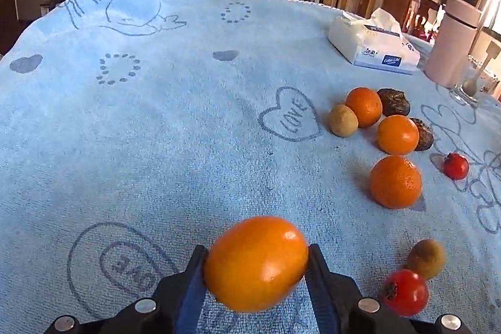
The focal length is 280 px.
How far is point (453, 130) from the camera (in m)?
0.29
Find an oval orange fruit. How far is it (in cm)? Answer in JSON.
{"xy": [258, 265], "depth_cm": 9.7}
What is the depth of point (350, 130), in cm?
23.3
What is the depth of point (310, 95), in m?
0.28
